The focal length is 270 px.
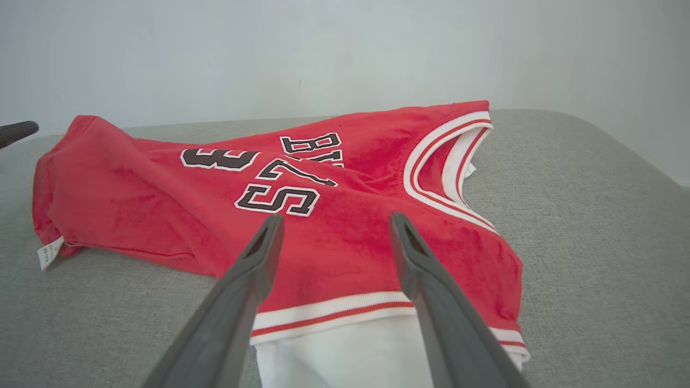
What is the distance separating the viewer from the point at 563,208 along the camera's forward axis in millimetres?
226

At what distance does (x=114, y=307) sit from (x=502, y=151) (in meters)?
0.386

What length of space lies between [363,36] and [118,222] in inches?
18.76

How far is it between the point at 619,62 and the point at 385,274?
0.668 m

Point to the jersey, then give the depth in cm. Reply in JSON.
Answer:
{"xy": [161, 215], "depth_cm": 20.7}

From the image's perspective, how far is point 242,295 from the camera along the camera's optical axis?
7.3cm

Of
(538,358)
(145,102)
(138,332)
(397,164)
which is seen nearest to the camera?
(538,358)

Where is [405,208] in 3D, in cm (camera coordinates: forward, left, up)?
(18.7, -4.3, 0.4)

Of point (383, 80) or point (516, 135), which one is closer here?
point (516, 135)

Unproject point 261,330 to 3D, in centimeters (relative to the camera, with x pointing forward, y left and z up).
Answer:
(15.3, 4.9, -6.8)

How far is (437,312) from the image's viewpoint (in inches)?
2.71

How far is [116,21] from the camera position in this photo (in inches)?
18.44

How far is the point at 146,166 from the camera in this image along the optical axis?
0.209 metres

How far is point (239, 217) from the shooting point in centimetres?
19.5

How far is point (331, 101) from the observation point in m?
0.552

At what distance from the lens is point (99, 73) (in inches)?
20.89

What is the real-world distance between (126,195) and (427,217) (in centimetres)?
23.9

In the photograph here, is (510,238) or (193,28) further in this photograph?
(193,28)
